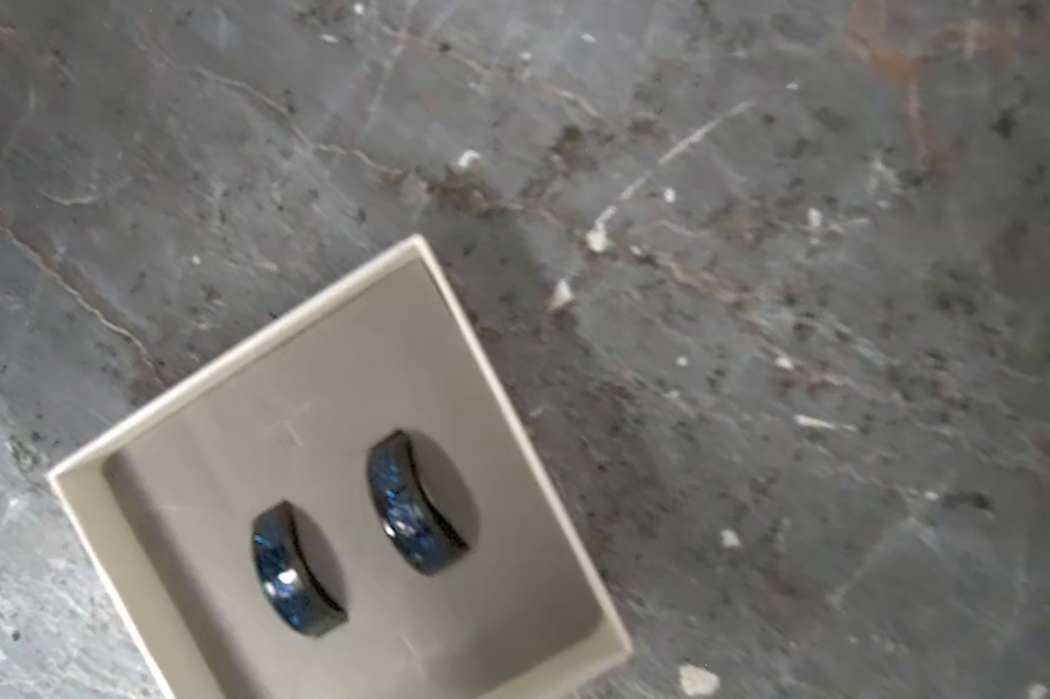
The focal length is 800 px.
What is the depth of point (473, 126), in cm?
15.1
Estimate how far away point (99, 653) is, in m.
0.164
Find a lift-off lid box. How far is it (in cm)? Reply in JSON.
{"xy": [175, 646], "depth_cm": 15.9}
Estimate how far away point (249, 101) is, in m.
0.153
